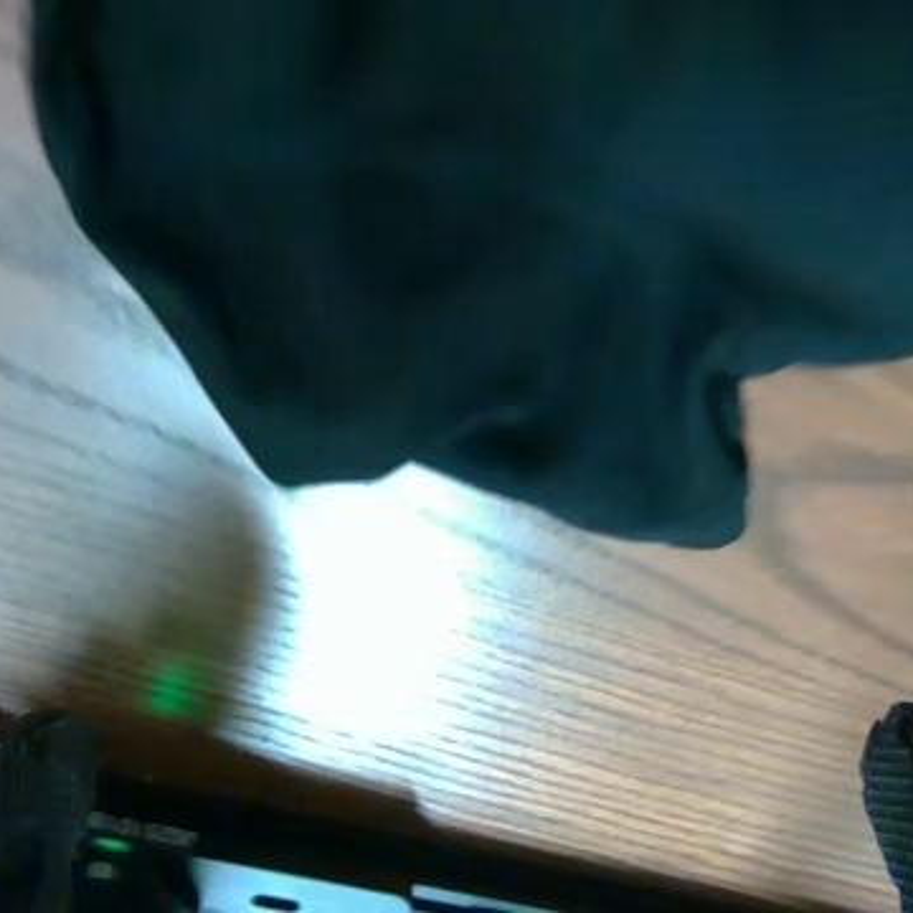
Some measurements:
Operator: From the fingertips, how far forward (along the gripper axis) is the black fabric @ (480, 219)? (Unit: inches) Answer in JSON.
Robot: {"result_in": 5.3}
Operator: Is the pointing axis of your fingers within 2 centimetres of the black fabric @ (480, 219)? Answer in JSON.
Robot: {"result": false}
